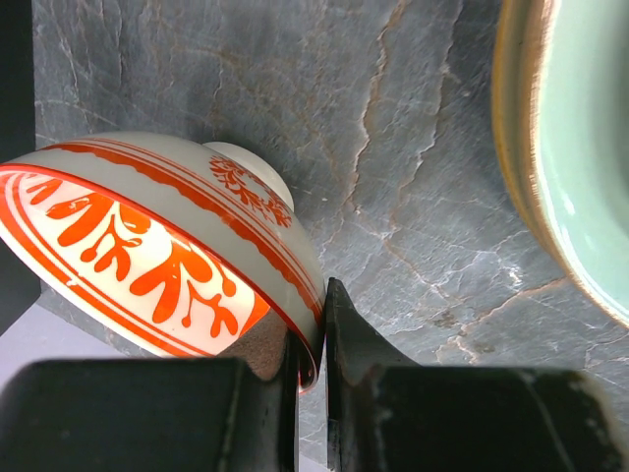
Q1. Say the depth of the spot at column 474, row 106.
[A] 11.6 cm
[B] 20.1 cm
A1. A

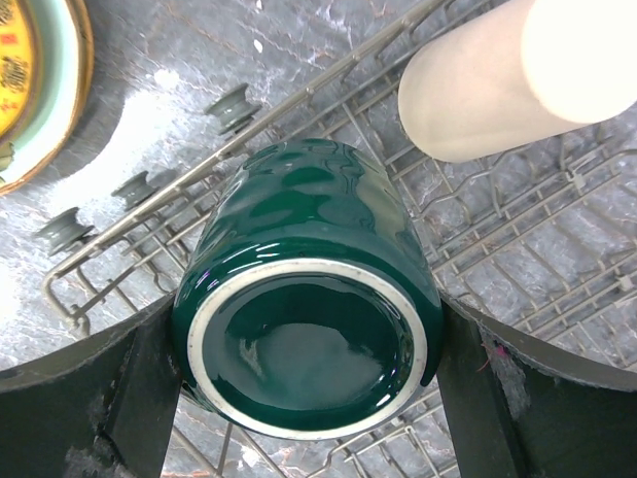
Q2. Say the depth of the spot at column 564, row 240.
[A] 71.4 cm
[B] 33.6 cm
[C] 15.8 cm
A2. B

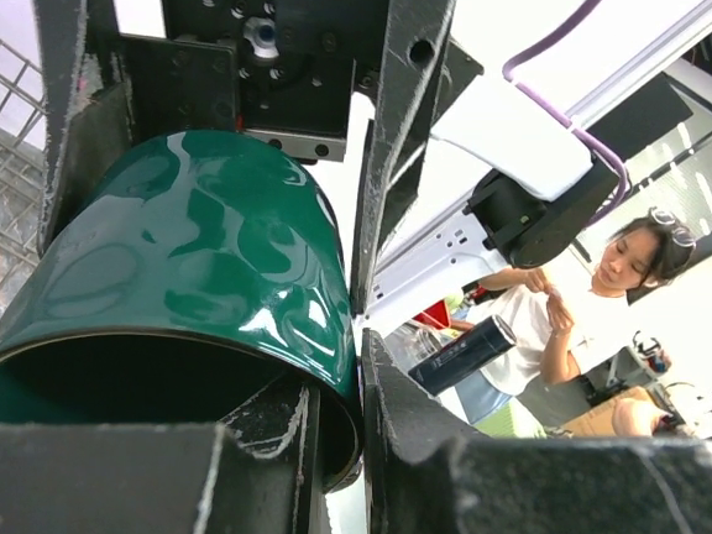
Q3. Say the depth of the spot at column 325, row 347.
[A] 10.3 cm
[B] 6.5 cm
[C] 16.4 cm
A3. A

